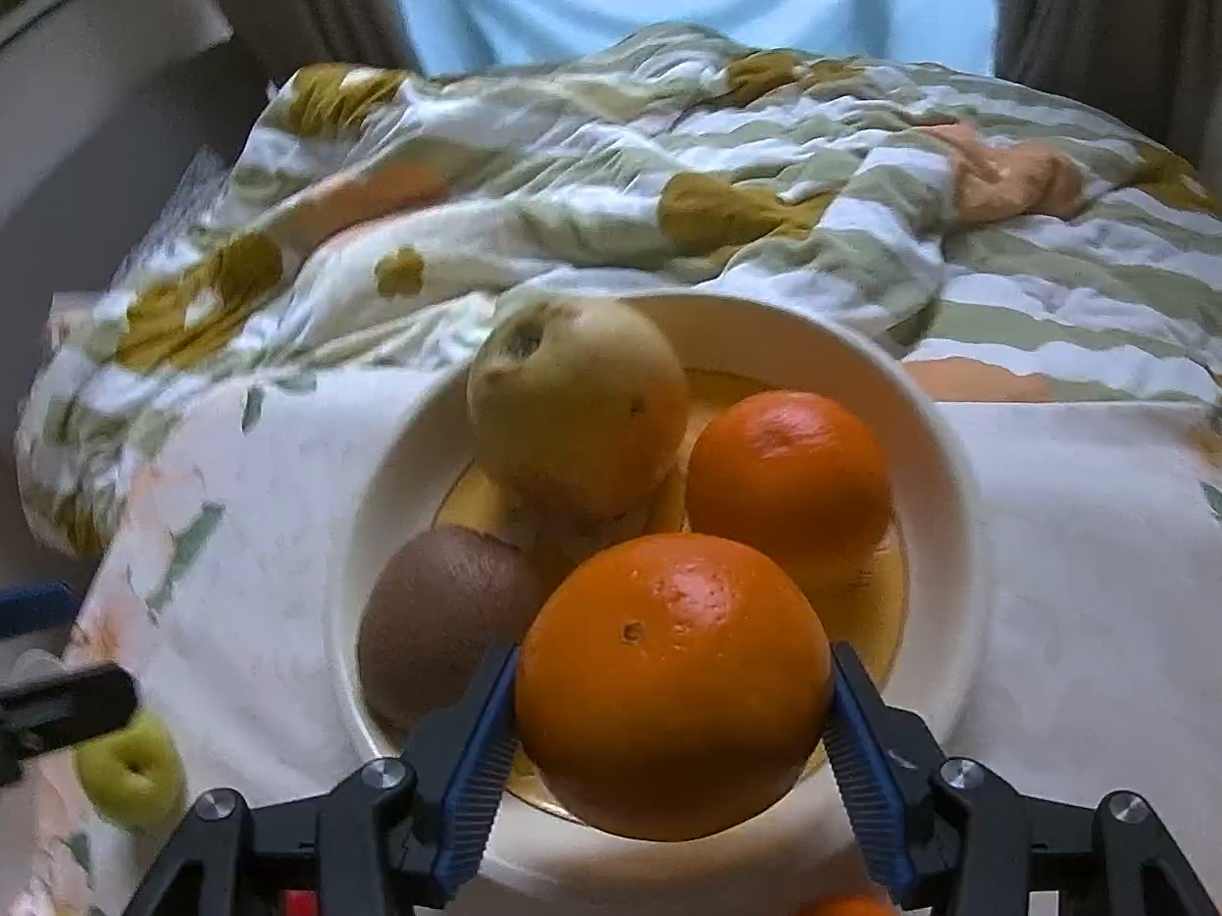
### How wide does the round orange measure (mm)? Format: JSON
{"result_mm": 54}

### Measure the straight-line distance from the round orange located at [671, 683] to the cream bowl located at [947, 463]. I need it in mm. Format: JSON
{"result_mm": 116}

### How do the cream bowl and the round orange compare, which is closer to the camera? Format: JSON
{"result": "round orange"}

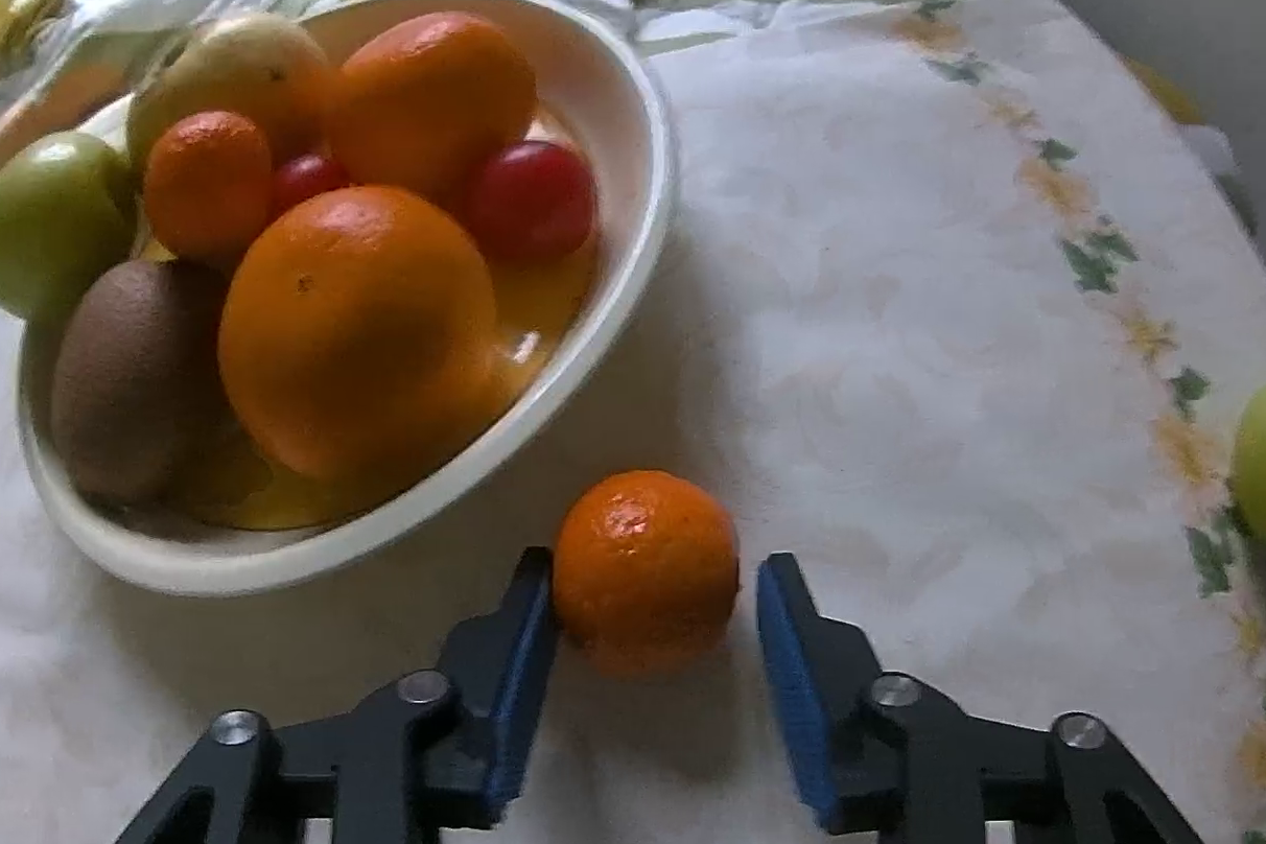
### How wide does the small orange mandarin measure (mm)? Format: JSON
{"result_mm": 31}

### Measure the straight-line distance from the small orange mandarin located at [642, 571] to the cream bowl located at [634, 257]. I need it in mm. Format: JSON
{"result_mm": 60}

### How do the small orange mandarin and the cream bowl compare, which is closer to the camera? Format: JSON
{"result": "small orange mandarin"}

